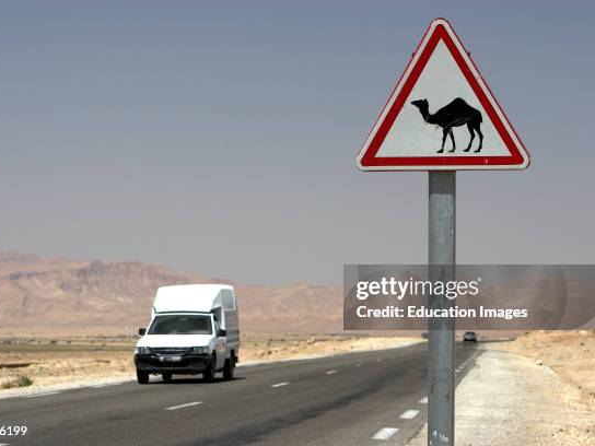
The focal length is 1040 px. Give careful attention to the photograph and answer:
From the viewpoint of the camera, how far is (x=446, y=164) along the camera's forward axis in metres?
5.30

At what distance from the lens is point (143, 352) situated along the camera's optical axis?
26.6 m

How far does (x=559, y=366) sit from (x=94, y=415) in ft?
123

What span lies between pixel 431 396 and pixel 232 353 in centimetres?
2495

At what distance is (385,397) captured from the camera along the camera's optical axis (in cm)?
2312

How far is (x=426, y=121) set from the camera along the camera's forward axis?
17.6ft

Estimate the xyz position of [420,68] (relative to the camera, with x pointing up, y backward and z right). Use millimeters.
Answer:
(796, -5384, 633)

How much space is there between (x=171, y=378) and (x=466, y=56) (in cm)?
2492

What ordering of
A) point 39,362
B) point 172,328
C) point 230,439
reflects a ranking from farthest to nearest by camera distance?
point 39,362, point 172,328, point 230,439

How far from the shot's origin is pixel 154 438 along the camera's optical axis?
13266 mm

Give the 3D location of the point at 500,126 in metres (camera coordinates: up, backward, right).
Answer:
(0.50, -5.41, 1.05)

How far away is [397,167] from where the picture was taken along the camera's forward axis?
543 cm

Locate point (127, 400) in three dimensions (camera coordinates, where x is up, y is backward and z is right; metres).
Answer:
(-3.41, -20.00, -3.26)

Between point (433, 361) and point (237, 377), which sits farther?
point (237, 377)

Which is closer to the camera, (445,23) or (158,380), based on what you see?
(445,23)

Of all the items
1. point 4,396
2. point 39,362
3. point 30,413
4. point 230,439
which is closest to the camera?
point 230,439

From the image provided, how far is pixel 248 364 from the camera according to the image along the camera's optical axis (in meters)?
44.8

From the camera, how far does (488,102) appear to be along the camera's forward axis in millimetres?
5385

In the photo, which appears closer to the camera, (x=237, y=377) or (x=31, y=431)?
(x=31, y=431)

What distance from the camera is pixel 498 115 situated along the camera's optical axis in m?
5.40

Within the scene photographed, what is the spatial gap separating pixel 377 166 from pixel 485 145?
0.56m

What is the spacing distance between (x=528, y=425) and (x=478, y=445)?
3.24 meters

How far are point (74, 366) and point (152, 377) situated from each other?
774 inches
